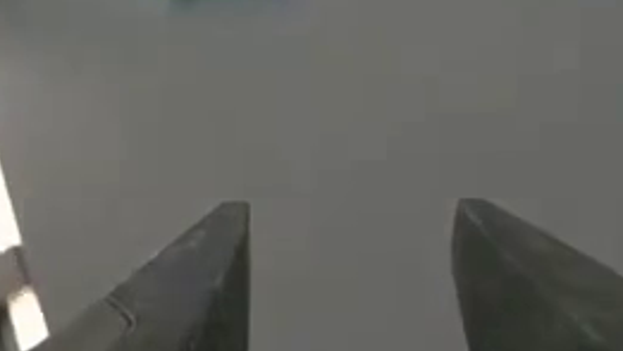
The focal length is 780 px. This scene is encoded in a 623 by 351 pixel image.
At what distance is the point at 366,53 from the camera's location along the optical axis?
0.300 meters

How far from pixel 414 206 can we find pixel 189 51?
130mm

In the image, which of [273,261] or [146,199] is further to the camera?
[146,199]

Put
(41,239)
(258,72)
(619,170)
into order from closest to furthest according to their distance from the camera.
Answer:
(619,170)
(258,72)
(41,239)

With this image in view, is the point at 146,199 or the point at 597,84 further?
the point at 146,199

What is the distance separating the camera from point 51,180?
362mm

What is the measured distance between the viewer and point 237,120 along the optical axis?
321mm

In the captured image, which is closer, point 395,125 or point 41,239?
point 395,125

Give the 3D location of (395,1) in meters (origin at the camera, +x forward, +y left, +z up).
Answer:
(0.300, -0.033, 0.069)

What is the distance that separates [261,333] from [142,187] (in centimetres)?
8.8

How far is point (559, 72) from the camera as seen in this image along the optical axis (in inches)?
10.39

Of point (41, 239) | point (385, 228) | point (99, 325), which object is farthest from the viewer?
point (41, 239)

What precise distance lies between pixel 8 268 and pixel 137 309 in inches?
12.17

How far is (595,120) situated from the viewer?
0.255 m

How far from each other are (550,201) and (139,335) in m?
0.210

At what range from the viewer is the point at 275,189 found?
0.304 m

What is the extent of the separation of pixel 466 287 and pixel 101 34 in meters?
0.309

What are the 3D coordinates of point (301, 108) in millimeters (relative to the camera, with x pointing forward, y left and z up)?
(308, 4, 27)

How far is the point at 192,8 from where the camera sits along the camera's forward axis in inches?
13.70

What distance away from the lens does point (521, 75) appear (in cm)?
27.0

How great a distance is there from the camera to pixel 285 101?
312 millimetres

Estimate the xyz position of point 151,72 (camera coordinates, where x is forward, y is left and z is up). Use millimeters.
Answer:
(349, 74, 47)

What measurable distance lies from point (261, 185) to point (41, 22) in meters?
0.172
